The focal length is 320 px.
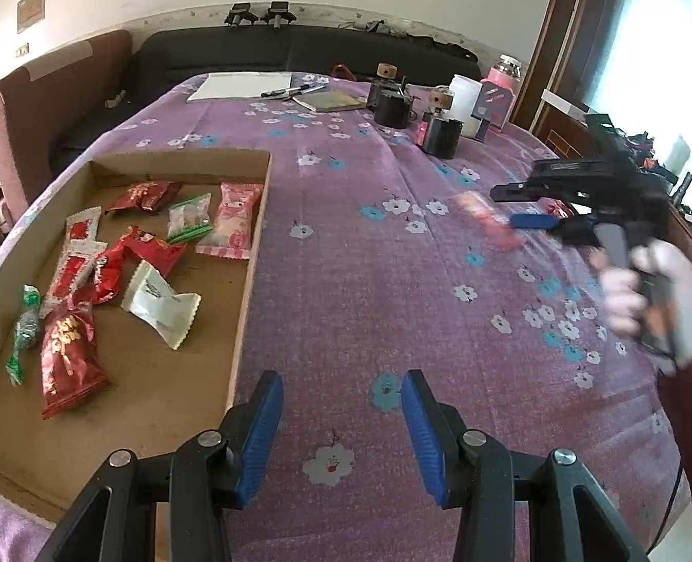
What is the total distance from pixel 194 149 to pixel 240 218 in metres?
0.104

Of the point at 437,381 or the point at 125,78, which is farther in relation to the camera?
the point at 125,78

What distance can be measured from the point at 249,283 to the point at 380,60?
1.564m

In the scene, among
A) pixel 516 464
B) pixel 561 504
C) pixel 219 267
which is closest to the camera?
pixel 561 504

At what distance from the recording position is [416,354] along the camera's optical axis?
0.637 ft

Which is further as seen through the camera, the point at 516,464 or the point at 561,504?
the point at 516,464

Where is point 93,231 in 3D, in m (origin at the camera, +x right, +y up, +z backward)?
(-0.212, 0.045, -0.202)

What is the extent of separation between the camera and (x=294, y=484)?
0.129 meters

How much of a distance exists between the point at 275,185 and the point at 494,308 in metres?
0.228

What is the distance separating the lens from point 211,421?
141 millimetres

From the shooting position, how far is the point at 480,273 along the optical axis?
26.1cm

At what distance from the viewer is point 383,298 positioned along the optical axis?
0.221m

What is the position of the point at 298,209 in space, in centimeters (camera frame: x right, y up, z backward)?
(-4.2, 6.4, -27.4)

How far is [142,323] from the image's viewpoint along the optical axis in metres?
0.167

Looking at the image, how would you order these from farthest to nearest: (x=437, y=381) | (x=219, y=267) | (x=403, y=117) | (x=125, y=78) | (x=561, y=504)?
(x=125, y=78)
(x=403, y=117)
(x=219, y=267)
(x=437, y=381)
(x=561, y=504)

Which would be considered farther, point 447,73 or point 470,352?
point 447,73

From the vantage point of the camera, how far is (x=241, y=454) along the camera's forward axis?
69 mm

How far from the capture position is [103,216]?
0.727ft

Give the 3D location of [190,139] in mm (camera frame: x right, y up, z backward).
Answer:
(-195, 182, -338)

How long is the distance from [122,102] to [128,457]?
67.33 inches

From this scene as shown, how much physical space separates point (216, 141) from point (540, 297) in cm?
39.8

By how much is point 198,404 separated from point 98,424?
0.208 ft

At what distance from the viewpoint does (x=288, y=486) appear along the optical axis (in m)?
0.128
